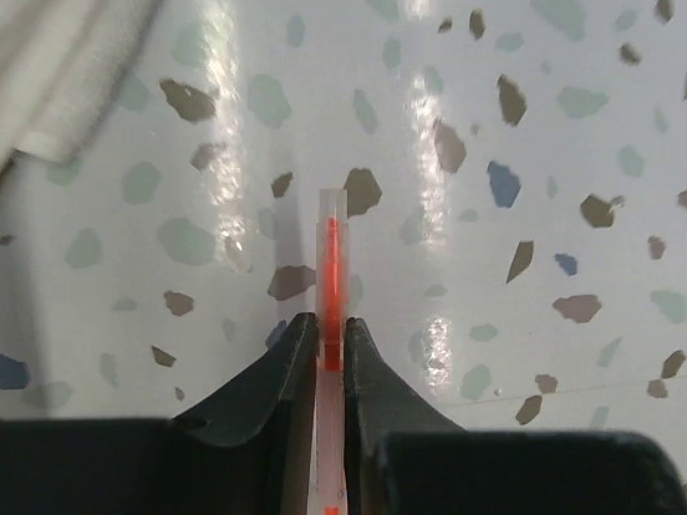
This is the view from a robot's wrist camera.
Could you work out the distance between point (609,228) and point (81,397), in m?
0.212 m
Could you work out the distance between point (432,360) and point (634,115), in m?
0.128 m
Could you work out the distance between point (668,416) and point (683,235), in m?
0.078 m
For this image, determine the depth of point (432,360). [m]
About 0.190 m from the camera.
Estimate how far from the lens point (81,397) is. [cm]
About 17.6 cm.
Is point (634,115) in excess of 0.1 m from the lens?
Yes
